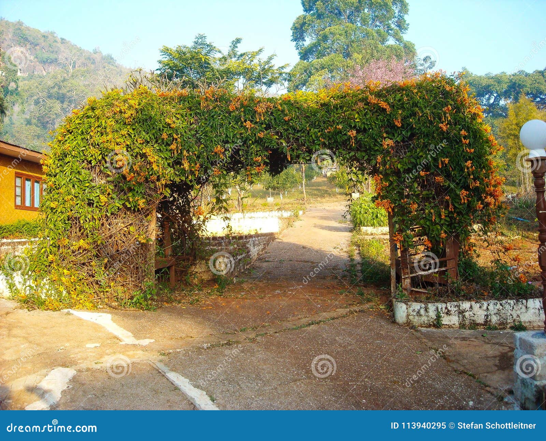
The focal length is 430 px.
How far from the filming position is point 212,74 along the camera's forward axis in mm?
31391

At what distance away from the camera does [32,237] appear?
1426 cm

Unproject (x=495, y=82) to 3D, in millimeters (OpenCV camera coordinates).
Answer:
(27889, -17273, 54219)

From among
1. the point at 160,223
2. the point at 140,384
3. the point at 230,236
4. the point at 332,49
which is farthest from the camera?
the point at 332,49

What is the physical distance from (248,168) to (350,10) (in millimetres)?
54138

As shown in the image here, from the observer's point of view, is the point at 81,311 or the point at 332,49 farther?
the point at 332,49

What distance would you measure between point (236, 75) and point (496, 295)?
96.2 feet

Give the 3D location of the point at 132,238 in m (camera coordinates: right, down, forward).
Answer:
(-2.44, 0.30, 7.50)

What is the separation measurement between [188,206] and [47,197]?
10.1 feet

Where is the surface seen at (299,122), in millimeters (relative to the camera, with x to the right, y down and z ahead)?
(436, -1625, 7211)

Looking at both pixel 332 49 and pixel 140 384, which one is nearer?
pixel 140 384

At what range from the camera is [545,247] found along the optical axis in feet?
14.3

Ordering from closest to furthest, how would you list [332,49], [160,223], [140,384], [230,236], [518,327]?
[140,384] → [518,327] → [160,223] → [230,236] → [332,49]

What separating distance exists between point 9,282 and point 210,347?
169 inches

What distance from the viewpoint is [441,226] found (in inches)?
272

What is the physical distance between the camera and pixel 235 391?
4406mm

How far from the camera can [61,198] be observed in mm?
7219

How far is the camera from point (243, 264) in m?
11.6

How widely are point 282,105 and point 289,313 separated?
356 centimetres

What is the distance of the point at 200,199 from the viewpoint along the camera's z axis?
10477 mm

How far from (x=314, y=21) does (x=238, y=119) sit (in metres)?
53.8

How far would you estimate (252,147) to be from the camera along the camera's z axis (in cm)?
739
